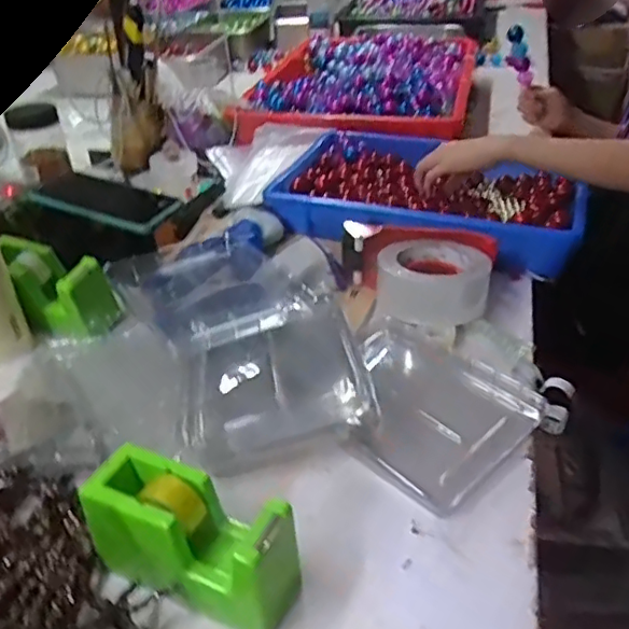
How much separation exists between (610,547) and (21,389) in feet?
2.171

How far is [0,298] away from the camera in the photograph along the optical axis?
0.590 metres

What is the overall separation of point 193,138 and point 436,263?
0.507 metres

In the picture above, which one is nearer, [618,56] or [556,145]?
[556,145]

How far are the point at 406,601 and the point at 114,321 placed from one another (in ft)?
1.316

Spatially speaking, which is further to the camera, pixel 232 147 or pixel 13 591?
pixel 232 147

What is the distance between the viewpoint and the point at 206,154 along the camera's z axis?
0.959m

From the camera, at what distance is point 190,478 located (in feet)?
1.303

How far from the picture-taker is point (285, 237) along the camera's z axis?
77.1cm

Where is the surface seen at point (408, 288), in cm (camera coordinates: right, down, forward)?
(9.2, -2.6, 62.2)

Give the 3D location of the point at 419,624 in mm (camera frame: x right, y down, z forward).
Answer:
(65, 192, 395)

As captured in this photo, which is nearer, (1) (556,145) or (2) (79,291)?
(2) (79,291)

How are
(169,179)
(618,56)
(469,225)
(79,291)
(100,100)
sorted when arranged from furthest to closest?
(618,56) → (100,100) → (169,179) → (469,225) → (79,291)

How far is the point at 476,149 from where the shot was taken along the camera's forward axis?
782 mm

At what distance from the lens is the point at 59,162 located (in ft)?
2.730

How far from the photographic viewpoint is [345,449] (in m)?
0.500

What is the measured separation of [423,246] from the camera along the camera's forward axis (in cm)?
67.2

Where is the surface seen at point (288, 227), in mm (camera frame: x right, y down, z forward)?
(-33, -108, 789)

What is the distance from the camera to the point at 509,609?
0.398 m

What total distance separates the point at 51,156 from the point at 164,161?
14.4 centimetres

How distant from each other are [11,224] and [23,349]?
0.632 ft

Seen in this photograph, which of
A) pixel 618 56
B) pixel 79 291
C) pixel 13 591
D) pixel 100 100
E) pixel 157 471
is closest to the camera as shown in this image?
pixel 13 591

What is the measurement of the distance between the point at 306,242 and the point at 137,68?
0.381m
